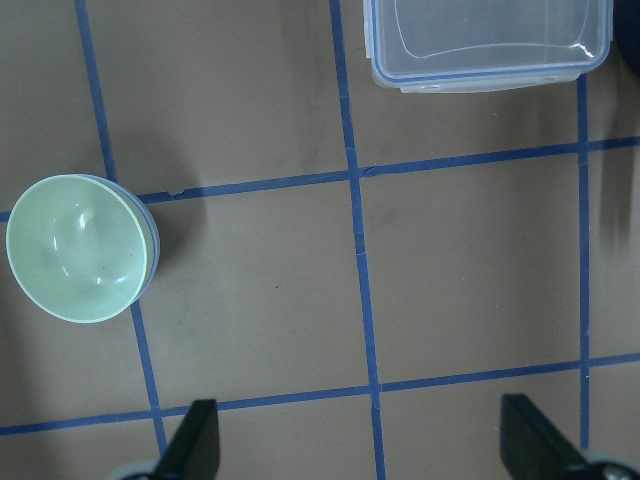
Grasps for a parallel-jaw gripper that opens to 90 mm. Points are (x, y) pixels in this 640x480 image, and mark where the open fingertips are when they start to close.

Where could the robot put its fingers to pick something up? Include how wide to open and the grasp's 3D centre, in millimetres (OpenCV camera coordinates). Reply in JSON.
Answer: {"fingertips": [[95, 256], [126, 318]], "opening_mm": 68, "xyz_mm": [-212, 50, 455]}

